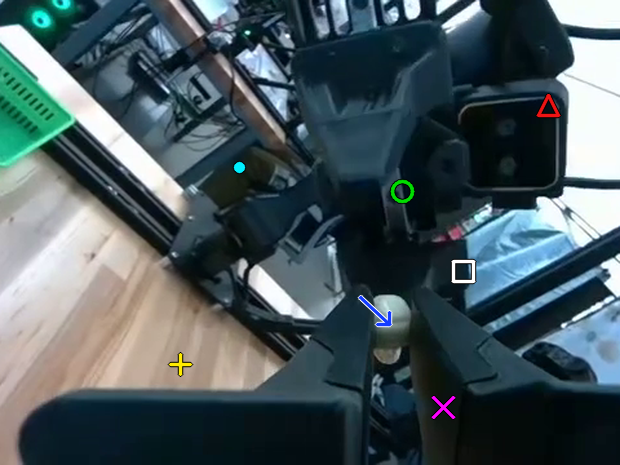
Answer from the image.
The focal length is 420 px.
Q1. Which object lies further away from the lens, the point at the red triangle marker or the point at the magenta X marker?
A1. Farther: the point at the red triangle marker

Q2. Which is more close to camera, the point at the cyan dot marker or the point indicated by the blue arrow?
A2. The point indicated by the blue arrow is closest.

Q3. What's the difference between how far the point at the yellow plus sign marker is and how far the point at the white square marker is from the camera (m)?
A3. Looks like 0.329 meters.

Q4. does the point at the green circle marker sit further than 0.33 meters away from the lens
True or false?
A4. false

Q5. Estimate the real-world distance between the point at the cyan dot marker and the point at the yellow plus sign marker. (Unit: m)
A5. That's roughly 1.284 meters.

